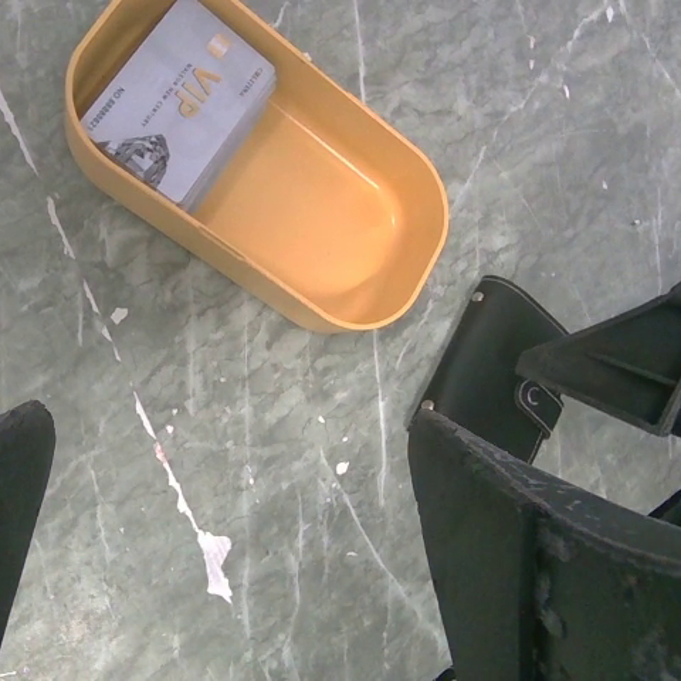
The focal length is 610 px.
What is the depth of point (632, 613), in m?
0.06
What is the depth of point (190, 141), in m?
0.28
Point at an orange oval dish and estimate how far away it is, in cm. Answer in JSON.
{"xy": [315, 226], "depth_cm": 32.8}
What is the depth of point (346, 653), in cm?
32.5
